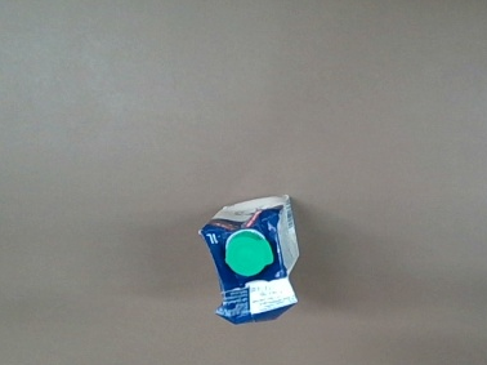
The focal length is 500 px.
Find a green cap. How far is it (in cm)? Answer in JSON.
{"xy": [249, 253], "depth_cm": 36.7}
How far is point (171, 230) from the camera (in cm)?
56.5
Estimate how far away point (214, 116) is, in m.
0.546
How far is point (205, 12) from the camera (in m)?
0.532
